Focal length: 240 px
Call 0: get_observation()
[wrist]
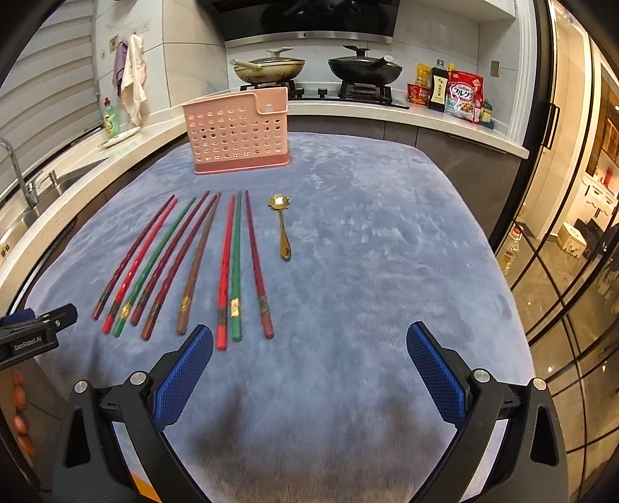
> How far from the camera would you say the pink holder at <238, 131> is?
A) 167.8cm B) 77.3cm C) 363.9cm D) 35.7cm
D
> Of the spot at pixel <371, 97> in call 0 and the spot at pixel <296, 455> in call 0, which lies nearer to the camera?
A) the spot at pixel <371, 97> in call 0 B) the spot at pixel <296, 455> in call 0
B
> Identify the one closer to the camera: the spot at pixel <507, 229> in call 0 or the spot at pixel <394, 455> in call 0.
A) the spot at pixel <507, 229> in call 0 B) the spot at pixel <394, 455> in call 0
B
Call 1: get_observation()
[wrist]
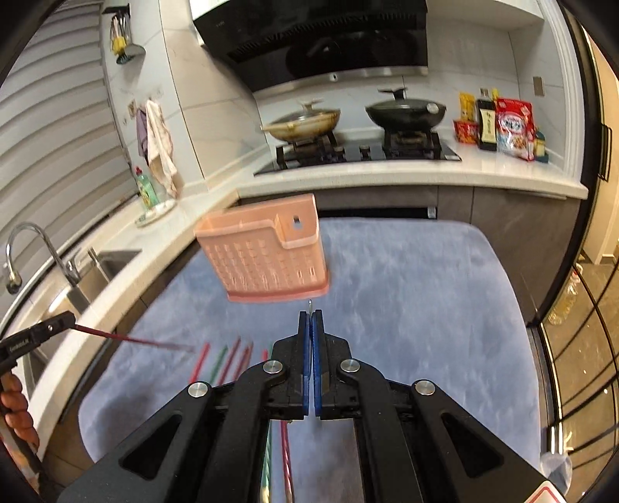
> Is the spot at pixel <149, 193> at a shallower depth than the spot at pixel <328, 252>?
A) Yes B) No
B
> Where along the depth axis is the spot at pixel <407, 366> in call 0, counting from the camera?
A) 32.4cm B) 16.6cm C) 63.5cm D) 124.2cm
B
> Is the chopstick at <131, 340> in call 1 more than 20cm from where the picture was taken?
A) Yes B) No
A
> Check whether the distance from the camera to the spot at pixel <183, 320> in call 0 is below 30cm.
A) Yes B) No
A
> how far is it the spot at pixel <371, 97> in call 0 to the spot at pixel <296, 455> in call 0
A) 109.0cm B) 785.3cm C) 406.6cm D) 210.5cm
A
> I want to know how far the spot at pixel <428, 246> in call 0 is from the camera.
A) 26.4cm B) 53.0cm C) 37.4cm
A
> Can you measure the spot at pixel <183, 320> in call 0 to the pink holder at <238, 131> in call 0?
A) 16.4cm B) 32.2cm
B
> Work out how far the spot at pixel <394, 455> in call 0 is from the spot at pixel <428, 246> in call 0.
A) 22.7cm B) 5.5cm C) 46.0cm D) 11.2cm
A
